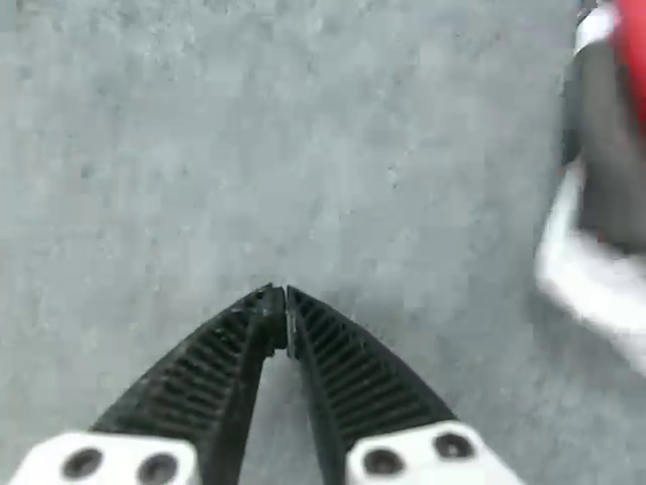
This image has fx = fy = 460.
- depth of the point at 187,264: 14.7cm.
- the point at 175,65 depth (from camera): 15.6cm.
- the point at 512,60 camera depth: 18.5cm.
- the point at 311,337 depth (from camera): 11.0cm.
